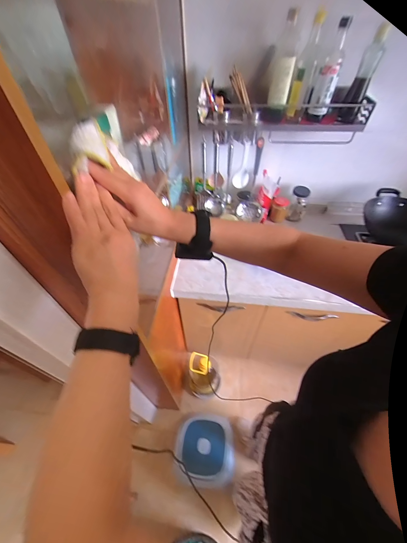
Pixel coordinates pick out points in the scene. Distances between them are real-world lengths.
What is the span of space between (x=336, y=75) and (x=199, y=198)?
0.651 m

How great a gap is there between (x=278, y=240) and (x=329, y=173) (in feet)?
3.033

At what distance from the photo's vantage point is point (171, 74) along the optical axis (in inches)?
28.14

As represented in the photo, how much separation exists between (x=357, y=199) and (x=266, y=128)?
2.456ft

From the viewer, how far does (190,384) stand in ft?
4.232

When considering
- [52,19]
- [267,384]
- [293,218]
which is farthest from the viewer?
[267,384]

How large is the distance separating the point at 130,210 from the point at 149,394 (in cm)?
94.0

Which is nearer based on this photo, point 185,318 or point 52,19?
point 52,19

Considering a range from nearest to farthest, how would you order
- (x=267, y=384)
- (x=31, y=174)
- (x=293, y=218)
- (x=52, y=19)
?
(x=31, y=174) → (x=52, y=19) → (x=293, y=218) → (x=267, y=384)

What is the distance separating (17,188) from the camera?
0.823ft

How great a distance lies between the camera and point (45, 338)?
41.3 cm

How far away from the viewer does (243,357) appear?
1351 millimetres

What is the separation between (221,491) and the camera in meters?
1.010

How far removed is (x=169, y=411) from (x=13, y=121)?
54.42 inches

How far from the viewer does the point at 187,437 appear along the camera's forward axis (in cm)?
98.3

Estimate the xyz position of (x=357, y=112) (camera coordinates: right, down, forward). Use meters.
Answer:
(0.558, -0.575, 0.786)

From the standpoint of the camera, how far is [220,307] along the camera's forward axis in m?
0.906

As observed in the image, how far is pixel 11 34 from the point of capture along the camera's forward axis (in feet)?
2.150

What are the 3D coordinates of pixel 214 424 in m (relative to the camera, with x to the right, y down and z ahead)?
(0.055, 0.731, 1.042)

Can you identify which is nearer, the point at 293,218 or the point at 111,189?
the point at 111,189

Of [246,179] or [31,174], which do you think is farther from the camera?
[246,179]

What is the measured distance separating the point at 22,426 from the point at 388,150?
7.523ft

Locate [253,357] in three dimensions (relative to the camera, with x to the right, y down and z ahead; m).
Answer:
(0.311, 0.536, 1.353)
